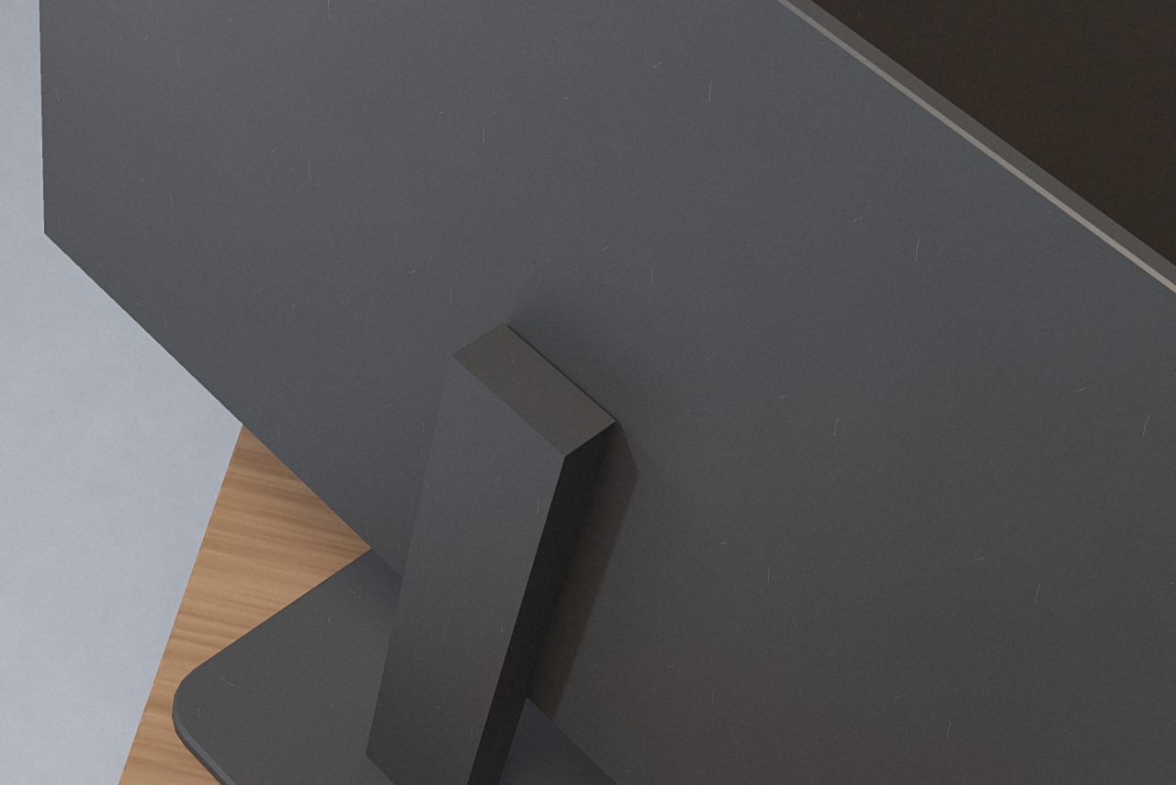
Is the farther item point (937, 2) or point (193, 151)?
point (937, 2)

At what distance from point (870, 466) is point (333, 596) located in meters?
0.396

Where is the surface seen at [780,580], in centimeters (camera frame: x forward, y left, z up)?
(63.5, -6.3, -6.1)

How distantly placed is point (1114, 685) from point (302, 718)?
0.424 m

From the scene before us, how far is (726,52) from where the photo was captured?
539 mm

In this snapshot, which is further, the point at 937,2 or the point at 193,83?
the point at 937,2

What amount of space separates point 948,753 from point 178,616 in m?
0.416

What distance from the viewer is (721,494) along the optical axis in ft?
2.084

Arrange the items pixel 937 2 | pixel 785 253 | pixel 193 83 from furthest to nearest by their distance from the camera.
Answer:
pixel 937 2
pixel 193 83
pixel 785 253

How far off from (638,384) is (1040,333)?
0.546 ft

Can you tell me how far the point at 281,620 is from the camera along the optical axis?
89.6cm

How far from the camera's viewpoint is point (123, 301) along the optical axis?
0.876 meters

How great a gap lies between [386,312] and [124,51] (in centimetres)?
15.8

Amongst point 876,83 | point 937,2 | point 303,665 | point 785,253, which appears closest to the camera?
point 876,83

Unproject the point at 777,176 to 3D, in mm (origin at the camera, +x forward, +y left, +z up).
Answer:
(548, -54, 61)

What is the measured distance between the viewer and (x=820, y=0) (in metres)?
1.069

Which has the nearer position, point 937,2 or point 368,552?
point 368,552

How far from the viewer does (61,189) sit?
867mm

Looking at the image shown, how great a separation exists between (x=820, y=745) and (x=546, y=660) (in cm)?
14.1

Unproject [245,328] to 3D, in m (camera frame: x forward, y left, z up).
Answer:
(0.808, 0.142, 0.027)

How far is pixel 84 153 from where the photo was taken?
83.5cm

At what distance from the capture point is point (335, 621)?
0.901 metres

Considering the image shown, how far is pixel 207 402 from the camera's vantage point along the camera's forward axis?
207.2cm
